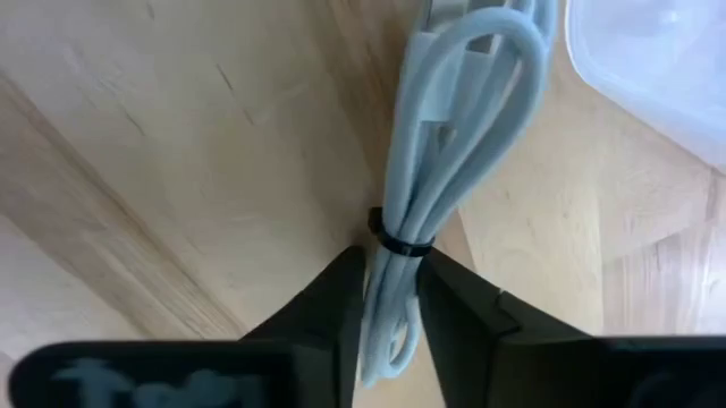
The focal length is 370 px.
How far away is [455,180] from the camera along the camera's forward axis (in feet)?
0.280

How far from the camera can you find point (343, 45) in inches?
3.14

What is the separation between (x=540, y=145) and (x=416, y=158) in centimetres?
4.1

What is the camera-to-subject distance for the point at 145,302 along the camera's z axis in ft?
0.329

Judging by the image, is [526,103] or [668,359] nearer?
[668,359]

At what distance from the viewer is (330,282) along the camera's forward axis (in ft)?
0.259

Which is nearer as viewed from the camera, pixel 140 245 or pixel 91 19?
pixel 91 19

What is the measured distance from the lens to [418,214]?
3.47 inches

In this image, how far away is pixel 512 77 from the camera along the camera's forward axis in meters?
0.076

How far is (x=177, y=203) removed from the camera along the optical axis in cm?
8.9

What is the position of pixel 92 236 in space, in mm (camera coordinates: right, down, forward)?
(-66, 8, 89)

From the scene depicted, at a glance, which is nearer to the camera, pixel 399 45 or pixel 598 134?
pixel 399 45

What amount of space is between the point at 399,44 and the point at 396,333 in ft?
0.263

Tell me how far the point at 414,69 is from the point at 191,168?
0.181 ft

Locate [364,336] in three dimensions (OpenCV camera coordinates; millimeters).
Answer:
(1, 40, 109)

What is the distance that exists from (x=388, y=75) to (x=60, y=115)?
70mm

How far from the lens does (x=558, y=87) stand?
0.094m
